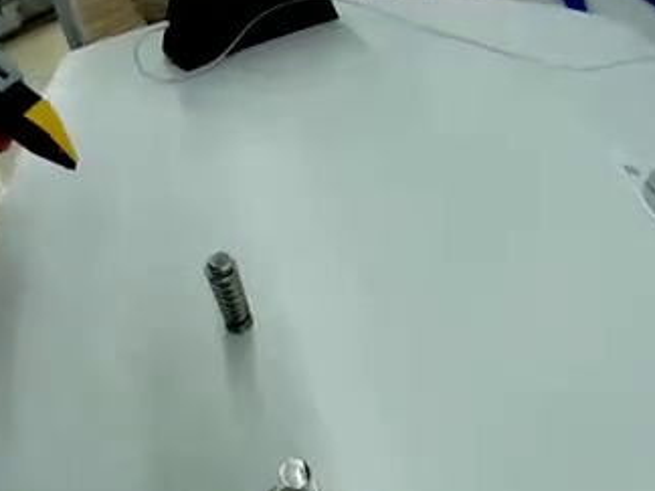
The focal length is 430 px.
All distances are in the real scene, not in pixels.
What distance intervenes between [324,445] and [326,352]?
5.2cm

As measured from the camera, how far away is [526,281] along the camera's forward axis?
0.257 meters

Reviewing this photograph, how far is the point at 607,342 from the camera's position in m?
0.230

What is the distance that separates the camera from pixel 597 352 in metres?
0.225

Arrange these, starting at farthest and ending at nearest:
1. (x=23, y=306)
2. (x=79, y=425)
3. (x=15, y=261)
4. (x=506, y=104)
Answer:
(x=506, y=104), (x=15, y=261), (x=23, y=306), (x=79, y=425)

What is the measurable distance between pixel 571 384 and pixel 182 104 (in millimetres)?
402

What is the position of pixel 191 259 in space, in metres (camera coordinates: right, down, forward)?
(-0.088, 0.008, 0.265)

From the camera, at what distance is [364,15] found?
539 millimetres

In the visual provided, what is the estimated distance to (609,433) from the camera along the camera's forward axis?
0.631 feet

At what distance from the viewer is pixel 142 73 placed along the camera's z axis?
1.463ft

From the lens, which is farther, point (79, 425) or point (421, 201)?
point (421, 201)

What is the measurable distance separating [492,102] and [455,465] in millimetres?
348

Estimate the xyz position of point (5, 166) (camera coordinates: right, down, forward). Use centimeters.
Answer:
(-161.0, -47.6, 169.2)

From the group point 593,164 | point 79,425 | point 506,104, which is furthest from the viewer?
point 506,104

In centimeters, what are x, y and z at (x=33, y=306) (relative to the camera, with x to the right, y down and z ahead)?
(-20.3, 3.5, 24.1)

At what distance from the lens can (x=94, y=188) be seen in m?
0.314

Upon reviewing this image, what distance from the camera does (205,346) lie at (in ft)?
0.742

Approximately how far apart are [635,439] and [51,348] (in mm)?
370

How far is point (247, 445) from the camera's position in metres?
0.191

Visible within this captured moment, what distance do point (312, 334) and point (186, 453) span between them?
0.094 meters

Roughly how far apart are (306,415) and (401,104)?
296mm

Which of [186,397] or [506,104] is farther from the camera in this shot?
[506,104]

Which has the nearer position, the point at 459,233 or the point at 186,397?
the point at 186,397
